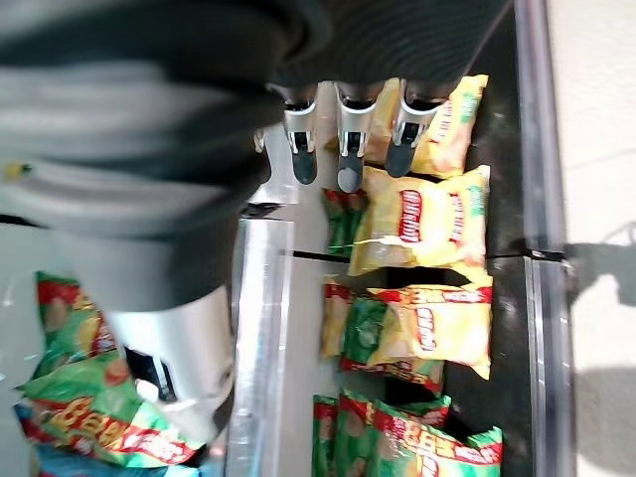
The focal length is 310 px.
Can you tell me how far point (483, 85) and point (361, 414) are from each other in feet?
1.822

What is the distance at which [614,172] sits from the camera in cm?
41.1

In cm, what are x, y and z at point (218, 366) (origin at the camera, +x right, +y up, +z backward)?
(-2.1, -2.7, -7.6)

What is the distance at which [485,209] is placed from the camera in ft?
1.623

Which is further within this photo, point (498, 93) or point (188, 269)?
point (498, 93)

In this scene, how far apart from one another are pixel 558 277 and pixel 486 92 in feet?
1.034

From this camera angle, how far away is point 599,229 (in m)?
0.416

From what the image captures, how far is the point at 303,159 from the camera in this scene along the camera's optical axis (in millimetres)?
188

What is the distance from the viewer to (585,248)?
0.424 meters

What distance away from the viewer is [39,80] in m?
0.042

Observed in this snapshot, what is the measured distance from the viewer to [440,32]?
2.64 inches

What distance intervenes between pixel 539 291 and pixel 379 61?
48.4 centimetres

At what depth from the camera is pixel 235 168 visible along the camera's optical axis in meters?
0.058

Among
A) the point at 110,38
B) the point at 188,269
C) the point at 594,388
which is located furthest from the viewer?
the point at 594,388

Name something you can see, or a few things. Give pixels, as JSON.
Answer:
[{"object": "yellow crisp bag", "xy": [422, 221]}]

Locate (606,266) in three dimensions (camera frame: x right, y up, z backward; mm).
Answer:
(394, -17, -406)

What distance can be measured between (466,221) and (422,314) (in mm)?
160

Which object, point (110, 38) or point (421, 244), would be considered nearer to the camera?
point (110, 38)
